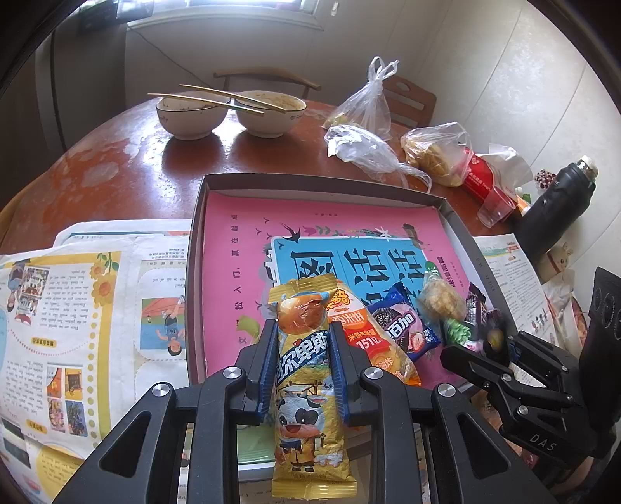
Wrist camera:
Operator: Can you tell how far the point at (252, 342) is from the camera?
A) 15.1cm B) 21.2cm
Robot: A
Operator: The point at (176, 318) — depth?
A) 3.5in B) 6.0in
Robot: B
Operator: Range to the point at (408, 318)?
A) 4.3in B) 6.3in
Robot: B
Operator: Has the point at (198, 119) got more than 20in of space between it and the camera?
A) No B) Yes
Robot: A
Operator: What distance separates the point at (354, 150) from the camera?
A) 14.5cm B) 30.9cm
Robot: B
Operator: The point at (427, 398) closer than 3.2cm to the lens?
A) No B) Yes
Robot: A
